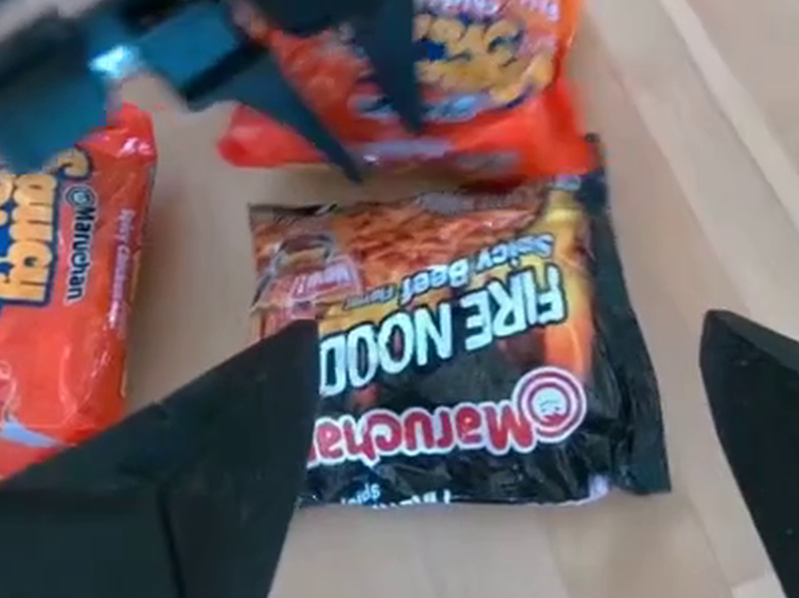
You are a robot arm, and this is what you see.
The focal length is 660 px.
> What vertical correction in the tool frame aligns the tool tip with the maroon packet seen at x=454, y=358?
0.047 m down
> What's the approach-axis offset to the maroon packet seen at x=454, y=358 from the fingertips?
0.082 m
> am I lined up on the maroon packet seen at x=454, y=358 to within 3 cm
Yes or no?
no
